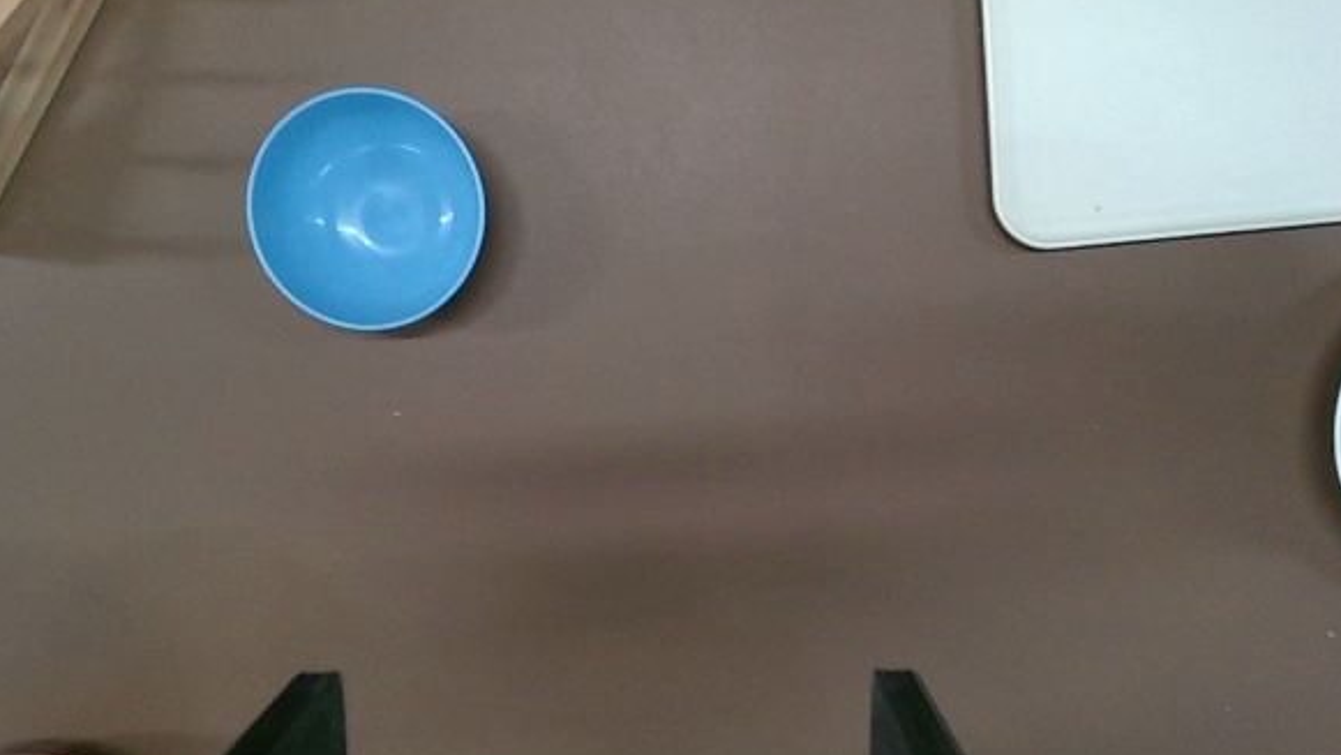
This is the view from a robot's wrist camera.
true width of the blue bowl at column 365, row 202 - 13.0 centimeters
